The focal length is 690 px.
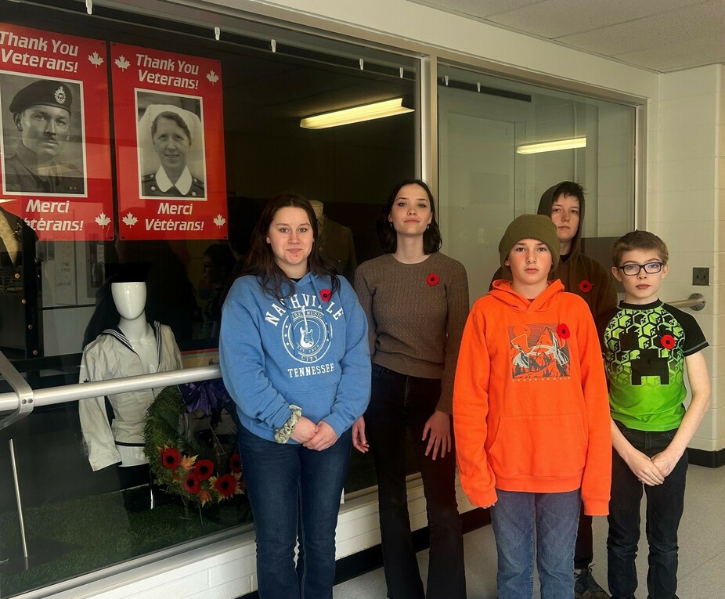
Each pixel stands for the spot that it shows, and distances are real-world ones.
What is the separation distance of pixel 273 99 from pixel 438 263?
896mm

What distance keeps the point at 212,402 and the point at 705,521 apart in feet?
7.98

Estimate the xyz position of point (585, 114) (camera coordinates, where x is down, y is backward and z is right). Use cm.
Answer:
(-101, -379, 122)

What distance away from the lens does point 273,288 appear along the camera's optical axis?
2031mm

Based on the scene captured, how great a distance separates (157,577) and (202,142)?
145cm

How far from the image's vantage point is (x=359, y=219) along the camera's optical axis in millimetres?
2859

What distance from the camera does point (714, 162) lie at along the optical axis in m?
3.96

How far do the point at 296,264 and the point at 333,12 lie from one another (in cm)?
107

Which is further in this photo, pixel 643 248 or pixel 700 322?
pixel 700 322

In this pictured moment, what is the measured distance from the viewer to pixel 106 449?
2.19m

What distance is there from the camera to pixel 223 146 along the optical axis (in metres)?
2.48

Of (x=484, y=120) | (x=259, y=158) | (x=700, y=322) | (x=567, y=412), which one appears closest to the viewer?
(x=567, y=412)

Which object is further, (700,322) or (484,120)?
(700,322)

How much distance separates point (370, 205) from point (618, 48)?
1.69 metres

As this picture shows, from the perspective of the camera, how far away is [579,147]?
379 centimetres

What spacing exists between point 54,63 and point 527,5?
185 centimetres

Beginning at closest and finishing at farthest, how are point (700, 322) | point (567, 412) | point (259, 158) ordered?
1. point (567, 412)
2. point (259, 158)
3. point (700, 322)

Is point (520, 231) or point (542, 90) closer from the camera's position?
point (520, 231)

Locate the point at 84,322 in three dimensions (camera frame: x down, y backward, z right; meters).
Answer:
(0.07, -2.19, -0.88)

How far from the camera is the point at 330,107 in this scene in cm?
278

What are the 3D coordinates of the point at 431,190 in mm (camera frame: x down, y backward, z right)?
(-468, -2975, 298)

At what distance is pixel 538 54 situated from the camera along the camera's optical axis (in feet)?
11.0

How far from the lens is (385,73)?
286 cm
